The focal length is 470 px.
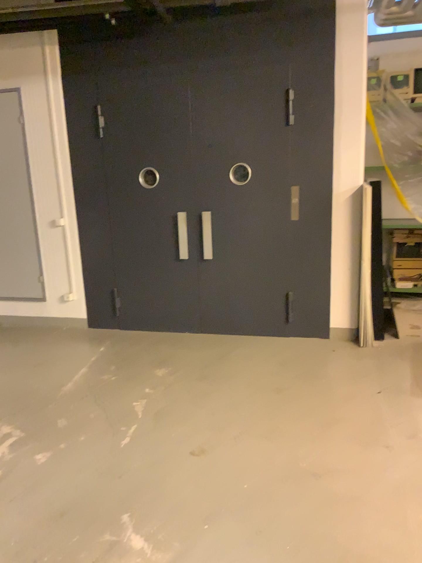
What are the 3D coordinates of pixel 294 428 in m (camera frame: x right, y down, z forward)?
(0.52, 0.94, 2.88)

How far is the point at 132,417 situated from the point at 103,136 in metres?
2.72

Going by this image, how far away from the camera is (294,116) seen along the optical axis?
13.2 ft

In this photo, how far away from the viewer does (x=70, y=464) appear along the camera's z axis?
8.53 feet

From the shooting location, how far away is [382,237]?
4156mm

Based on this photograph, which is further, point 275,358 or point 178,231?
point 178,231

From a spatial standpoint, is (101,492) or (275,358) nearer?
(101,492)

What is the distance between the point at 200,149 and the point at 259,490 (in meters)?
2.98

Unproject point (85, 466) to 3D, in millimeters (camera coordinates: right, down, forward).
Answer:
(-684, 1049, 2572)

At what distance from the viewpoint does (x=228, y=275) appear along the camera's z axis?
177 inches

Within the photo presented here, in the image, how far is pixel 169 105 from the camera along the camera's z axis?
14.0 ft

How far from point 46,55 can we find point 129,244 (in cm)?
195

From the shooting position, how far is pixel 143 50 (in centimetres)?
422

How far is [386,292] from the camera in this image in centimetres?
424

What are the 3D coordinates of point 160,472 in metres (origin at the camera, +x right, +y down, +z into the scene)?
(-0.26, 1.05, 2.49)

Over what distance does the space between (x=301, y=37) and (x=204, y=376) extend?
9.49ft

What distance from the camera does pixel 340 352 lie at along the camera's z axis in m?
4.09

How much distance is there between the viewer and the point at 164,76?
4.22 m

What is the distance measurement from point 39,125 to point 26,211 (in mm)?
856

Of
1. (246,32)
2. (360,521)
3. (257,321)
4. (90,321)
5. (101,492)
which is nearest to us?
(360,521)

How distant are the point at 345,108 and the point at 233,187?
3.79 ft

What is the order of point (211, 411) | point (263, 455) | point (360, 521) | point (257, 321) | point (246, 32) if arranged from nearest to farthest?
point (360, 521) < point (263, 455) < point (211, 411) < point (246, 32) < point (257, 321)
